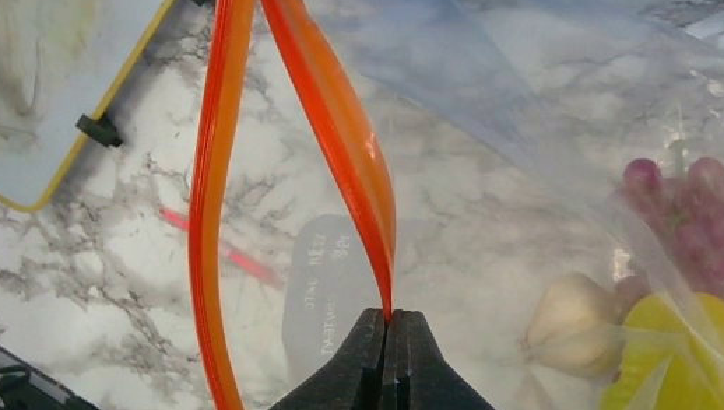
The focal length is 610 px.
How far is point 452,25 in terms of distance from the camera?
1.350ft

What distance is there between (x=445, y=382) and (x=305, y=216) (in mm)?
357

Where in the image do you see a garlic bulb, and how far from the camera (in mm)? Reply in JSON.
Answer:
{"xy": [572, 328], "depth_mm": 321}

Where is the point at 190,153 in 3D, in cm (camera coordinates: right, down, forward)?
(-14.0, -4.2, 52.1)

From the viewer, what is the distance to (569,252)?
34.1 cm

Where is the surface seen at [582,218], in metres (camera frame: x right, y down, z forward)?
(0.128, 0.008, 0.340)

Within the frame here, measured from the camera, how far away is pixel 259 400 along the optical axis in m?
0.44

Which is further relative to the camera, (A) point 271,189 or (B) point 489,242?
(A) point 271,189

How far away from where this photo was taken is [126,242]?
544 millimetres

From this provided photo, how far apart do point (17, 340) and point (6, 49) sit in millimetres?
269

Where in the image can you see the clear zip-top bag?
(522, 118)

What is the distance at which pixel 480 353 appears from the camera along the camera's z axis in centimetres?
35.7

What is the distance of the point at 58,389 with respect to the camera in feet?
1.81

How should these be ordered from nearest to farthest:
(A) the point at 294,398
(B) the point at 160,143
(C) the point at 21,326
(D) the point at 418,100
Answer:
(A) the point at 294,398, (D) the point at 418,100, (B) the point at 160,143, (C) the point at 21,326

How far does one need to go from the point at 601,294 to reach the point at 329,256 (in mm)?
187

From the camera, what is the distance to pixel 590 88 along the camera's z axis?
0.35m

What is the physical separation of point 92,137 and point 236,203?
0.16m

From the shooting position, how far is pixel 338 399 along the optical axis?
0.09 meters

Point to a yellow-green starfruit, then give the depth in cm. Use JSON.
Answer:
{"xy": [684, 370], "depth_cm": 26.0}

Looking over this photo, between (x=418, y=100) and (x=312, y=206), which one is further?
(x=312, y=206)
